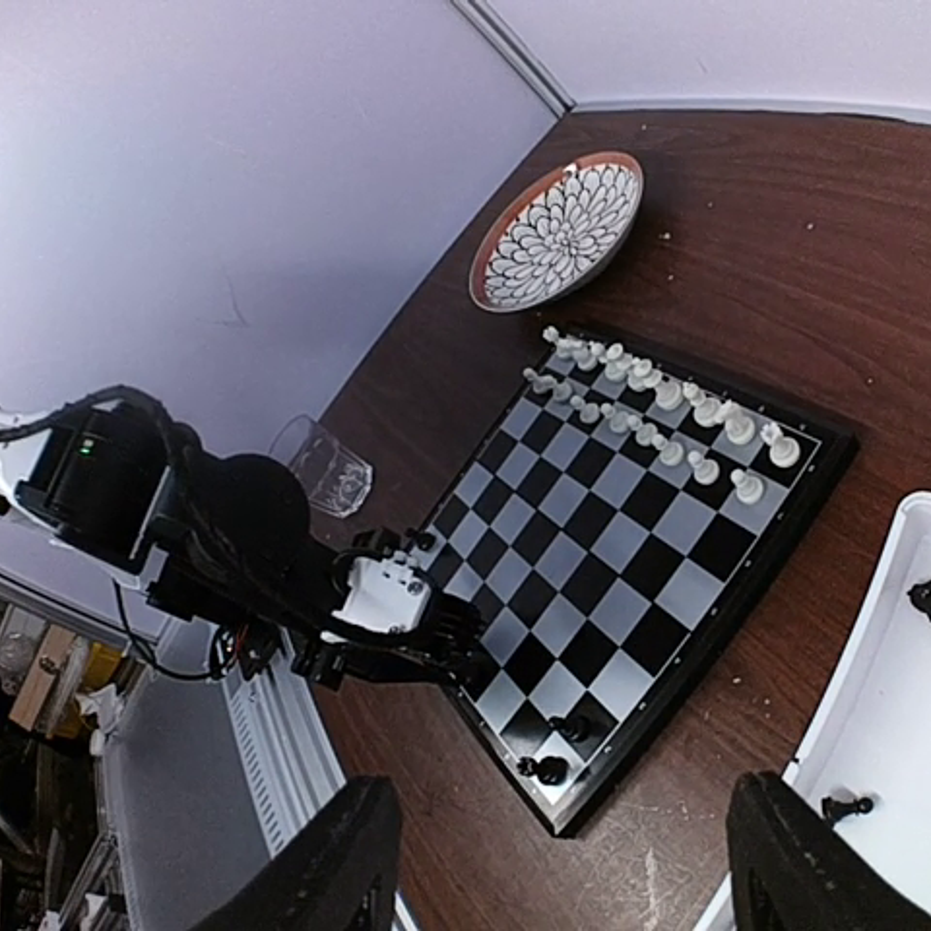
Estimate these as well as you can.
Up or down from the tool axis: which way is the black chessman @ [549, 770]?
down
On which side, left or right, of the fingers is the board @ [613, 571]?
right
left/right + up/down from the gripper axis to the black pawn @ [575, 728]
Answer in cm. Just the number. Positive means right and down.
[1, 20]
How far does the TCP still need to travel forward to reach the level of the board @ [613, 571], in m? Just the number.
0.28
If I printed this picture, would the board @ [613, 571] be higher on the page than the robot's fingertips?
yes
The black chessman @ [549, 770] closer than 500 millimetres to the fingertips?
yes
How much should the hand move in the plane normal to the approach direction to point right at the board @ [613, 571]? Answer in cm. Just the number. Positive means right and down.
[3, 13]
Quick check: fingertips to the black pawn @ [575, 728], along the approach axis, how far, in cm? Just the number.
20
